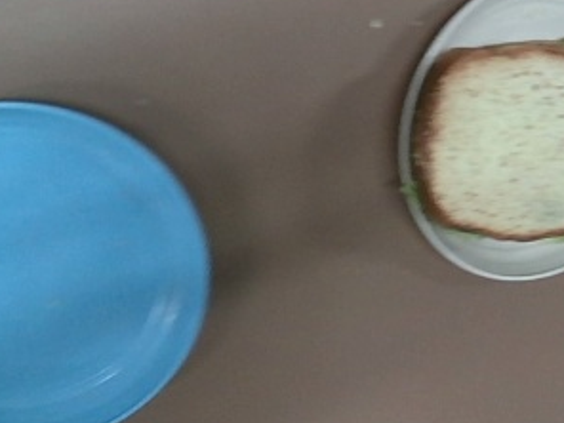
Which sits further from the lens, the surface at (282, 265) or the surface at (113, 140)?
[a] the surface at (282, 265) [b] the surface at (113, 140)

a

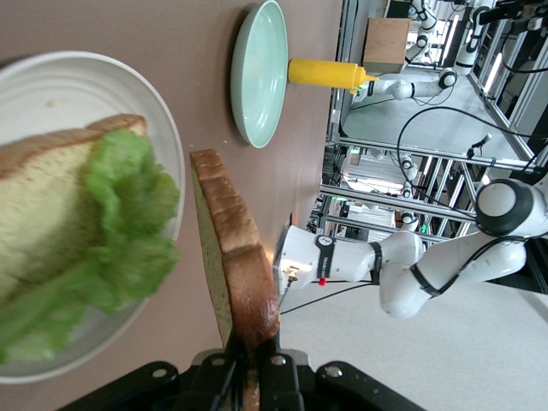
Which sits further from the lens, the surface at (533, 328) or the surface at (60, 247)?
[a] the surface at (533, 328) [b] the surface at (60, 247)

a

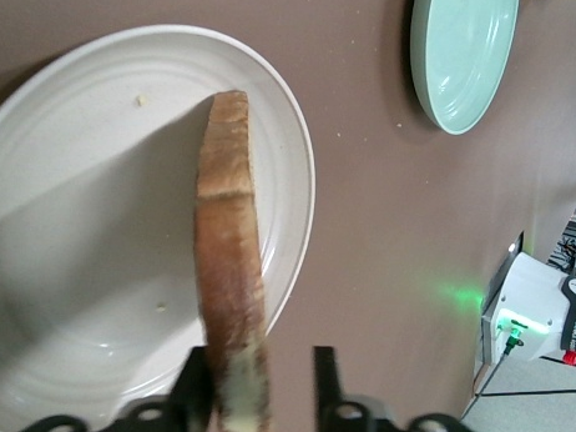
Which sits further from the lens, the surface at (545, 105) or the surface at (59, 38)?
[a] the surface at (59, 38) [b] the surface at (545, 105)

b

